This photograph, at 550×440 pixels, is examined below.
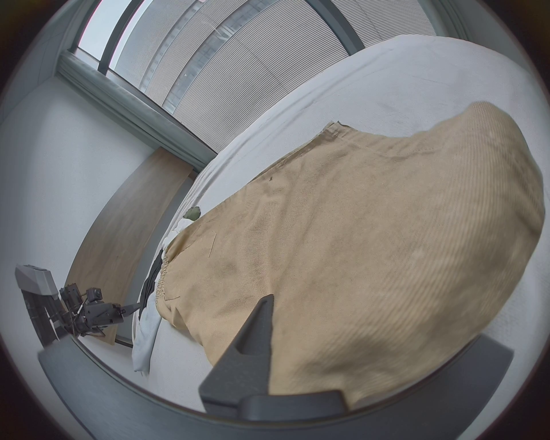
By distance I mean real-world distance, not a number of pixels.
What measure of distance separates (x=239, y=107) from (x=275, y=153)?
1001mm

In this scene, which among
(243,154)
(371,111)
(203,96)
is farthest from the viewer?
(203,96)

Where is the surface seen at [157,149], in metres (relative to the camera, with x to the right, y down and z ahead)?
(-1.037, -0.634, 1.033)

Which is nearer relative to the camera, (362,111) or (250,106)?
(362,111)

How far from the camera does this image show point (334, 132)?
18.6cm

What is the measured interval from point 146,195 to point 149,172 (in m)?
0.208

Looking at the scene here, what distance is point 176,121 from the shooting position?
38.44 inches

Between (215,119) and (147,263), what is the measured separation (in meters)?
1.176

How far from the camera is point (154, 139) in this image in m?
0.970

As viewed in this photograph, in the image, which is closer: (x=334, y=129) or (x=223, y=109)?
(x=334, y=129)

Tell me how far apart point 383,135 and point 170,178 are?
54.44 inches

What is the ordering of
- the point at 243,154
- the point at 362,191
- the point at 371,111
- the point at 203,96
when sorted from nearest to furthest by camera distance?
the point at 362,191, the point at 371,111, the point at 243,154, the point at 203,96

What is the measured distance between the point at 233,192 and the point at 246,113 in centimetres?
98.9

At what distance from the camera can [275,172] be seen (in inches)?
9.45

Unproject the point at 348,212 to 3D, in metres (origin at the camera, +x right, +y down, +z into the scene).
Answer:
(0.064, -0.007, 0.120)

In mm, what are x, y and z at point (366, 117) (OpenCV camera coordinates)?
(126, -142, 158)

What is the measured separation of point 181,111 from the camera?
94.3 cm

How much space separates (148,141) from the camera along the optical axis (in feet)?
3.224

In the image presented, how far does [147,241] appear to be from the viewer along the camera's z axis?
2.591 ft

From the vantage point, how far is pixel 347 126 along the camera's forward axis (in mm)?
176

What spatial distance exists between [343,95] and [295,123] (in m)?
0.125

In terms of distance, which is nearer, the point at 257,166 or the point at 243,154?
the point at 257,166

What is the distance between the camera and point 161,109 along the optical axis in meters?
0.865
